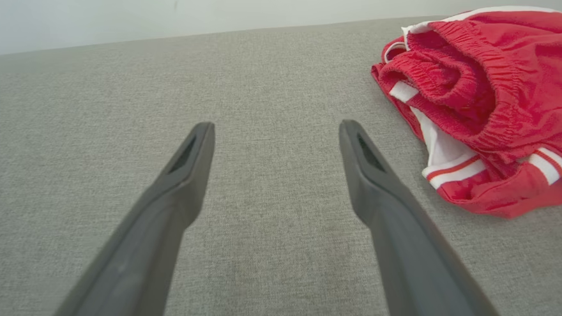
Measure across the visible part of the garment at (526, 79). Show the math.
True size ~ 14.4 cm
Opposite edges: (508, 6), (559, 203)
Size in the image = sqrt((559 - 508)**2 + (203 - 6)**2) = 203 px
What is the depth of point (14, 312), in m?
0.17
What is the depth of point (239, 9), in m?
0.59
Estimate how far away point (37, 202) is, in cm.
21.2
